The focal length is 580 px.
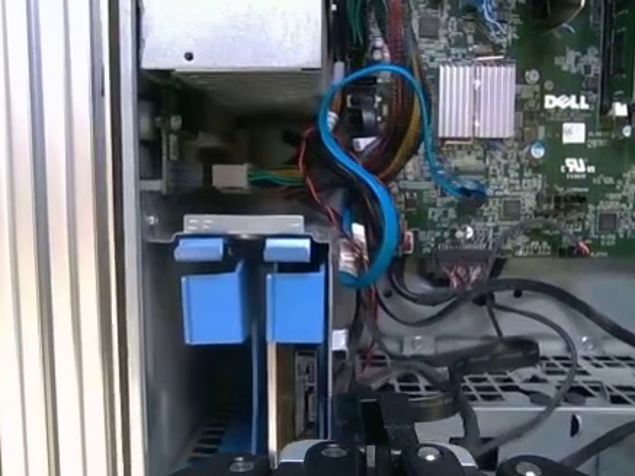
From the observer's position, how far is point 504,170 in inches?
13.30

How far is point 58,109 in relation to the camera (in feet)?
1.19

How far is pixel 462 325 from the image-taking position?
0.36m

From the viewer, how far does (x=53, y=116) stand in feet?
1.19

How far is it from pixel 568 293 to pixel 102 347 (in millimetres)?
300

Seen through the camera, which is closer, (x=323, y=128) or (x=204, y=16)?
(x=204, y=16)

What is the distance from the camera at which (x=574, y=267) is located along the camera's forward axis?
13.97 inches

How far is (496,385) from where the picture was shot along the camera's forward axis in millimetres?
302

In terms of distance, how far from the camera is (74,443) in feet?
1.26

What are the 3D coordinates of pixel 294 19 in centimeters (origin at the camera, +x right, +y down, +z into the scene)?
(-0.8, -7.4, 19.4)

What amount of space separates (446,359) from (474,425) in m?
0.08

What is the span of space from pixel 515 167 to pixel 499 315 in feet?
0.30

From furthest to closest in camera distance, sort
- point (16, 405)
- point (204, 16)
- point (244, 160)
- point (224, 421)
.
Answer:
point (16, 405) → point (244, 160) → point (224, 421) → point (204, 16)

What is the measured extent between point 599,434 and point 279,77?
219 millimetres

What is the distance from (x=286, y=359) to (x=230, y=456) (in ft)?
0.35

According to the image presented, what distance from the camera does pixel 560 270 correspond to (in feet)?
1.16

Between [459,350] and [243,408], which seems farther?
[459,350]

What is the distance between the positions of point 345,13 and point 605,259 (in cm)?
21.7

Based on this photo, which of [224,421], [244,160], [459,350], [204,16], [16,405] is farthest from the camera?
[16,405]

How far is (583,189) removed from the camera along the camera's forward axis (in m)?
0.34

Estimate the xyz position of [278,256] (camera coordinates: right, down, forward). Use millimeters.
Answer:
(-14, 6, 206)

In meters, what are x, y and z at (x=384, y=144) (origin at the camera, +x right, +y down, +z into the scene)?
(0.033, -0.046, 0.284)

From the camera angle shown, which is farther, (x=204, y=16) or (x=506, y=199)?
(x=506, y=199)
